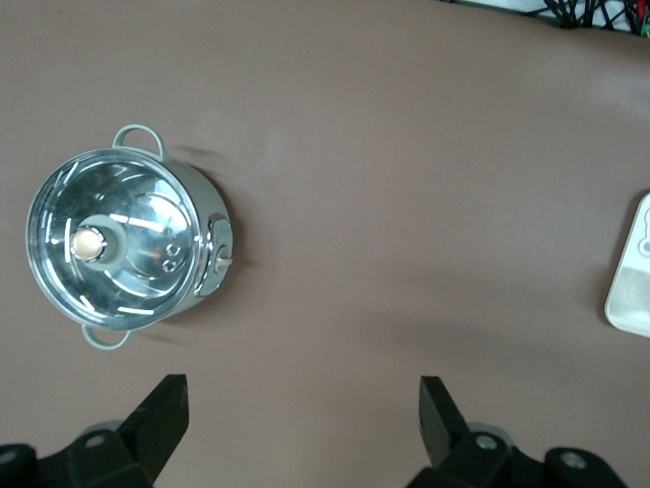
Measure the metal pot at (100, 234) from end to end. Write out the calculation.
Real size ≈ 27.0 cm
Edges: (40, 287), (212, 184)
Apparent size = √((212 − 40)² + (287 − 184)²) = 200 px
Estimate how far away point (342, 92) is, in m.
0.612
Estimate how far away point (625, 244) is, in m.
0.599
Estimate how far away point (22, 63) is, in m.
0.643
